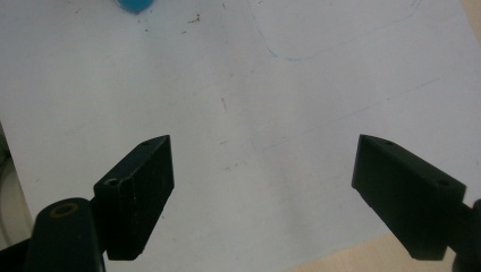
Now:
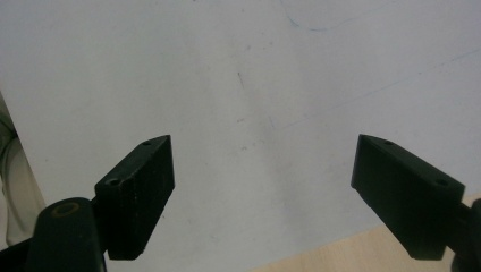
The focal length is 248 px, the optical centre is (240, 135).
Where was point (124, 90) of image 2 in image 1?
[115, 113]
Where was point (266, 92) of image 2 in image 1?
[247, 116]
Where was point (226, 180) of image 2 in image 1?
[210, 200]
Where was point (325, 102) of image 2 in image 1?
[302, 125]
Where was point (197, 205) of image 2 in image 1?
[182, 224]
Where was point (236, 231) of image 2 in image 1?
[219, 250]
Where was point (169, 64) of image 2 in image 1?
[158, 89]
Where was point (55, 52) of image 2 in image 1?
[52, 78]
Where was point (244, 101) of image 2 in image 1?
[227, 124]
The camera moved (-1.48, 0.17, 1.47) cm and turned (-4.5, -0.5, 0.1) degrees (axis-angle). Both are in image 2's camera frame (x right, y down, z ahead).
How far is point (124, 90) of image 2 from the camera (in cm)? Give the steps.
In image 1: (115, 113)
Lens distortion: small
With the camera's turn undone = (115, 113) rotated by (4.5, 0.5, -0.1) degrees = (116, 94)
Parallax in x = 116 - 124 = -8 px, too small to triangulate
Depth by eye ≈ 24.7 cm
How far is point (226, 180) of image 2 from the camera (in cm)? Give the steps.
In image 1: (210, 200)
Lens distortion: small
With the camera's turn undone = (210, 200) rotated by (4.5, 0.5, -0.1) degrees = (213, 180)
Parallax in x = 213 - 226 = -13 px
Pixels from centre = 213 - 240 = -27 px
Depth = (focal length * move right - pixels from centre * move ahead) / parallax = (248 * (-1.48) - (-27) * 1.47) / (-13) = (-367.04 - (-39.69)) / (-13) = -327.35 / (-13) = 25.2 cm
